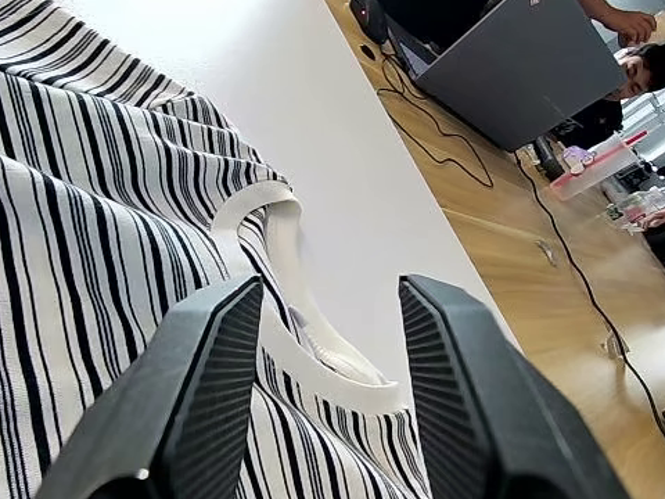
[request] I'm trying to figure out if the spot at (618,153) or the spot at (36,74) is closer to the camera. Which? Tell me briefly.
[reply] It's the spot at (36,74).
[request] Determine the distance from the spot at (118,397) to the spot at (618,153). Tell me briefly.
[reply] About 1001 mm apart.
[request] Can you tell if the spot at (27,484) is closer to the camera than the spot at (635,384)? Write 1 for yes and 0 for no.
[reply] 1
[request] So how far away from us is the spot at (118,397) in this picture? Tell me briefly.
[reply] Roughly 61 mm from the viewpoint.
[request] Compute the depth of the spot at (103,369) in camera coordinates. Tell me briefly.
[reply] Looks like 154 mm.
[request] Checking: how far is the spot at (191,275) from my camera right now? Tell me briefly.
[reply] Somewhere near 197 mm.
